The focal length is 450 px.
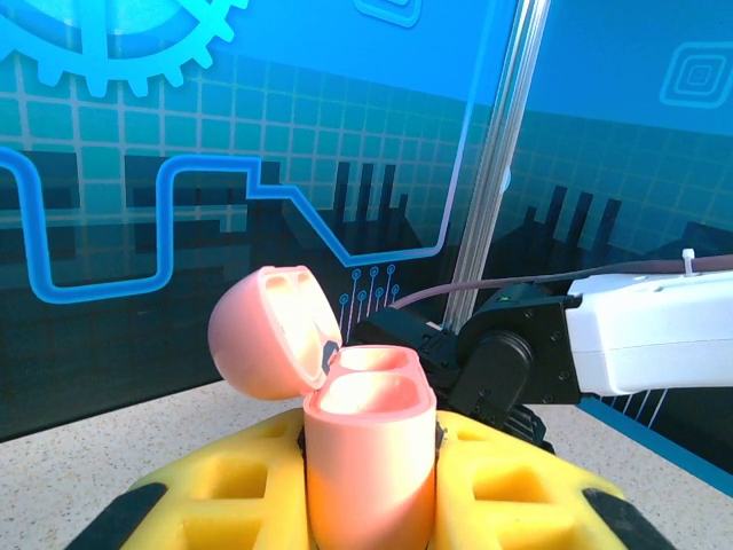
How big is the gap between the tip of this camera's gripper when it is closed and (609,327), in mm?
177

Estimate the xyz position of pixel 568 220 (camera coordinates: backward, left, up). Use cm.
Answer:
(-71.3, -32.5, 8.6)

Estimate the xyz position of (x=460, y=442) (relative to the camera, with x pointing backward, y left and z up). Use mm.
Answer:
(-77, -16, -29)

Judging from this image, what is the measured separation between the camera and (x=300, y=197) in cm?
58.4

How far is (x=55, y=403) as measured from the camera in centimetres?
47.6

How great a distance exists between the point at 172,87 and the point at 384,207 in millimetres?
338

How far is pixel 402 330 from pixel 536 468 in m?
0.243

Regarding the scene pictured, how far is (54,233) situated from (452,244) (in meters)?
0.612

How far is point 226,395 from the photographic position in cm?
56.9

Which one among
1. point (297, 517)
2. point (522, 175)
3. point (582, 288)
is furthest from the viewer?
point (522, 175)

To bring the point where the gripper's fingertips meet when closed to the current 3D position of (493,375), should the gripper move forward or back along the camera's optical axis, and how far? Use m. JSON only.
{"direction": "forward", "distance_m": 0.148}

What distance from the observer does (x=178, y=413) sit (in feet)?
1.728

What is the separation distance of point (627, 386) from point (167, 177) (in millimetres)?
451

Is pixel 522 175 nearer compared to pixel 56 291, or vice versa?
pixel 56 291

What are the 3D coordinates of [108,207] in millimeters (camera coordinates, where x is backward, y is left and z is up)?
(-444, 259, 67)

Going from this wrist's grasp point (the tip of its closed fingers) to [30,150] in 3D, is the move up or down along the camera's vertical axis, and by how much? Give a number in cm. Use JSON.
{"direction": "up", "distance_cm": 14.3}

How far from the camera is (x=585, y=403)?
0.693 m

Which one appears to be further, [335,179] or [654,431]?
[654,431]

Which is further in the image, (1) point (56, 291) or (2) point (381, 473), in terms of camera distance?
(1) point (56, 291)

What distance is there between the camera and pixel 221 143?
49.4 cm

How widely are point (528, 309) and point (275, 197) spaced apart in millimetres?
398

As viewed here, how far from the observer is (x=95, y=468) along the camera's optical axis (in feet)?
1.429

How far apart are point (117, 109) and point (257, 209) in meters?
0.182

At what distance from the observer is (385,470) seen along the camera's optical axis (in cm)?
6.3

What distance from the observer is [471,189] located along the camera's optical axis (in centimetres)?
80.2

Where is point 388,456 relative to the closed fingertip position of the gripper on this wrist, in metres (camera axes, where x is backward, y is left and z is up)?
(0.031, -0.002, 0.009)

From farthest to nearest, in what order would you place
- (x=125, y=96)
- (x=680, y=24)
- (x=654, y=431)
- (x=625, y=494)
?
(x=654, y=431)
(x=680, y=24)
(x=625, y=494)
(x=125, y=96)
